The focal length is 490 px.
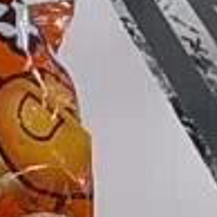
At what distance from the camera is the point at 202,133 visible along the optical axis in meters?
2.146

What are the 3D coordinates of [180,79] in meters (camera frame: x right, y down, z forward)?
(0.337, -0.139, 2.337)

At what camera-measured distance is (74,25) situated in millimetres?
501

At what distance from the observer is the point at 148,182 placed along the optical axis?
16.19 inches

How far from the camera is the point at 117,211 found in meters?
0.365

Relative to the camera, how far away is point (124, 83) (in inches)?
19.19

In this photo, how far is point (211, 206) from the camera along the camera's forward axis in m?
0.447

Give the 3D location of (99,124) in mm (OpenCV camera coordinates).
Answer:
(-8, 14, 420)

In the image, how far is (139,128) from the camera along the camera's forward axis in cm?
45.4

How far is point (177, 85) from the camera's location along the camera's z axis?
2.282m

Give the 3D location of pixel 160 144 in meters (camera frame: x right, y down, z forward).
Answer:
(0.047, 0.034, 0.458)

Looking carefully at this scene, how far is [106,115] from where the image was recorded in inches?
17.12

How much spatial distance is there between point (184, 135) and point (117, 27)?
0.150 meters
